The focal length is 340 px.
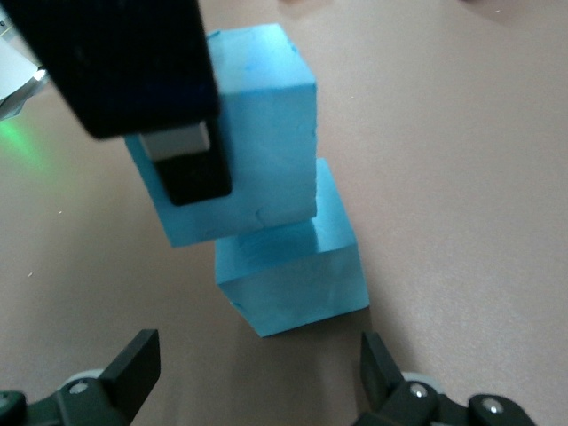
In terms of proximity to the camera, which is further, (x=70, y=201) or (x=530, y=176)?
(x=70, y=201)

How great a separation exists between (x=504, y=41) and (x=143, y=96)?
34.8 centimetres

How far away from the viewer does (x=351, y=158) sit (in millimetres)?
262

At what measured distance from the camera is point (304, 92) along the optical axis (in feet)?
0.315

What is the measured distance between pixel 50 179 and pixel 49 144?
3.38 inches

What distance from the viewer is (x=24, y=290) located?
26.7 cm

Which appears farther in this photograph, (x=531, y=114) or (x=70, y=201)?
(x=70, y=201)

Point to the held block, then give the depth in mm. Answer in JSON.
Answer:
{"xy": [257, 124], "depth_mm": 100}

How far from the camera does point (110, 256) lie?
0.266 metres

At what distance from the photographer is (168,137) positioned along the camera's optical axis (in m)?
0.090

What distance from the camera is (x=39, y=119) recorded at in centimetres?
48.4

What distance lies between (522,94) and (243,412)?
287 millimetres

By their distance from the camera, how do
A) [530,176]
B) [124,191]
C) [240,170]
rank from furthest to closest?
[124,191] → [530,176] → [240,170]

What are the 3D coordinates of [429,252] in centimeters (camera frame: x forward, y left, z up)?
(19.5, -8.2, -2.2)

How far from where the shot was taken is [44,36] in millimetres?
63

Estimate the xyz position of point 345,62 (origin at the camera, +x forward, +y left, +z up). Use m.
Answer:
(0.356, -0.062, 0.158)

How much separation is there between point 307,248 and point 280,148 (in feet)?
0.179

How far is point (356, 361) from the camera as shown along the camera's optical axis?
0.169 metres
